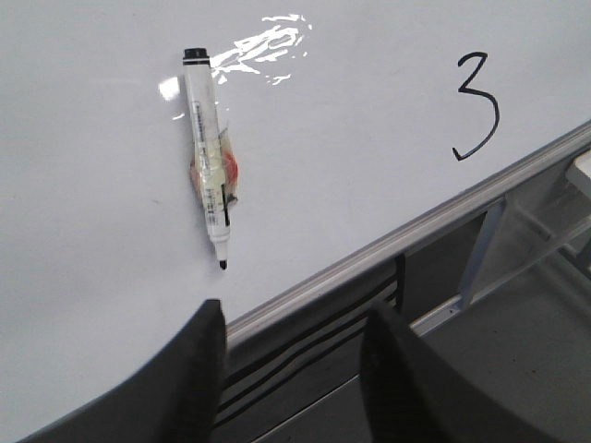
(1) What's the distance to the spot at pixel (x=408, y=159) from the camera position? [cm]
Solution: 34.7 cm
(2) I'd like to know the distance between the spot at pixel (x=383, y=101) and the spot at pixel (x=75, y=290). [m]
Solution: 0.241 m
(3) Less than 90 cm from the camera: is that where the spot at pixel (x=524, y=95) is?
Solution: Yep
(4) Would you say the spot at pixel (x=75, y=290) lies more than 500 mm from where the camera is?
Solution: Nope
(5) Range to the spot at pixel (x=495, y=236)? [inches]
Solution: 22.8 in
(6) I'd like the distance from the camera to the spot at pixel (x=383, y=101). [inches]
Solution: 12.9 in
